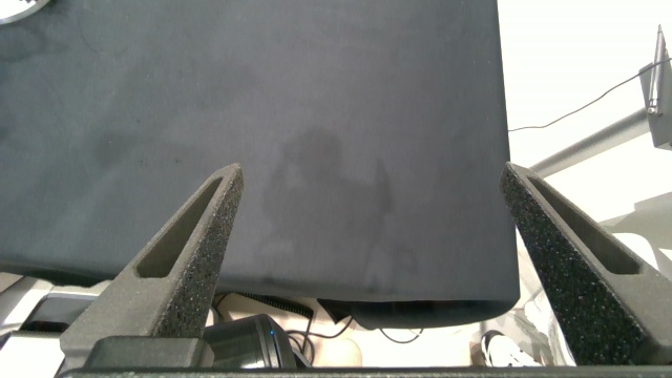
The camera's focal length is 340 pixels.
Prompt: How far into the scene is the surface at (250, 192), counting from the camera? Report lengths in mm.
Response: 347 mm.

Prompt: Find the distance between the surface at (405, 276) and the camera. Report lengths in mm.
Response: 354 mm.

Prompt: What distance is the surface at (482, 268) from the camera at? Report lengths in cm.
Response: 37.0 cm.

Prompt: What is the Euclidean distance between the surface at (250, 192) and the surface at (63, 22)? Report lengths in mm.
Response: 274 mm.

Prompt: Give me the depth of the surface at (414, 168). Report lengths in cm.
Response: 38.6 cm.

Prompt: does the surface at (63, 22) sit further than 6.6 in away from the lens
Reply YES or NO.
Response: YES.

